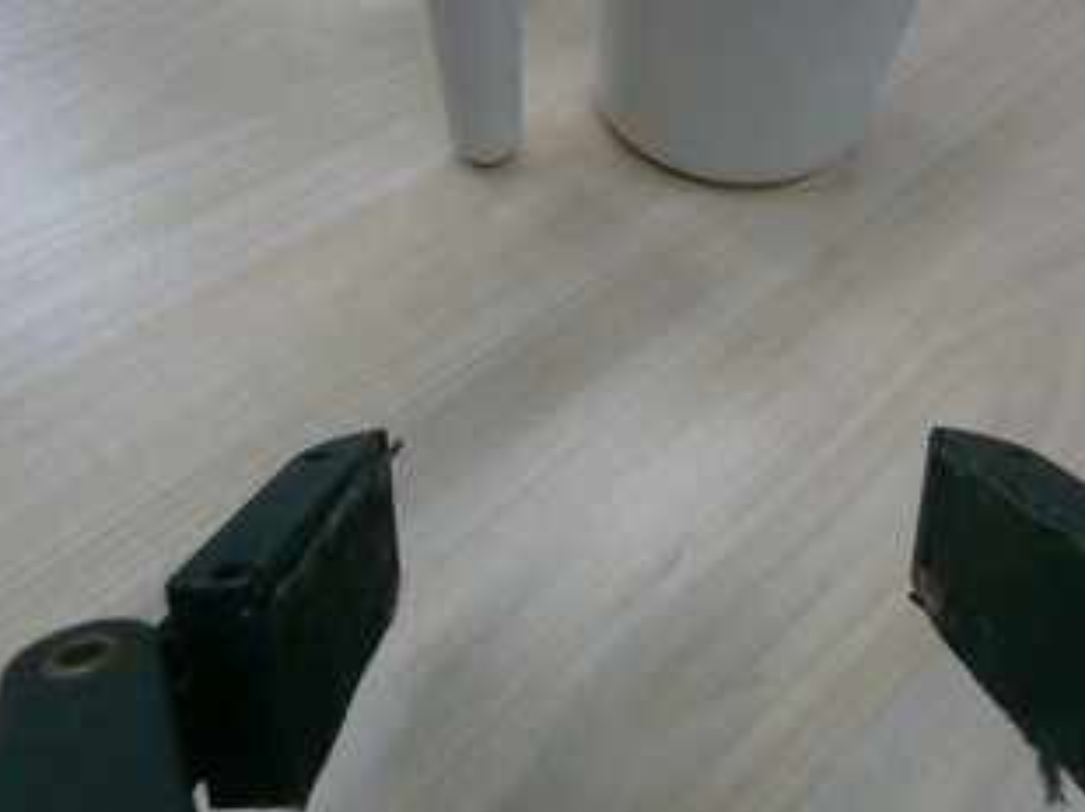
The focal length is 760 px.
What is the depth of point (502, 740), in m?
0.115
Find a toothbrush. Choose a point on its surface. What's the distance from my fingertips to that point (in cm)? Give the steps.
Where the fingertips would meet: at (663, 470), depth ≈ 11.4 cm
Toothbrush: at (477, 78), depth ≈ 16.4 cm
Ahead = object depth - fingertip depth = 16.4 - 11.4 = 5.0 cm
Right of the fingertips ≈ -3.6 cm
Down from the fingertips ≈ -8.1 cm
Straight-line distance = √(ahead² + right² + down²) = √(5.0² + (-3.6)² + (-8.1)²) = 10.2 cm
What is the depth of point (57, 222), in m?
0.167
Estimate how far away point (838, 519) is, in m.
0.139
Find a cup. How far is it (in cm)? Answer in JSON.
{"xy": [757, 78], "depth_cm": 16.0}
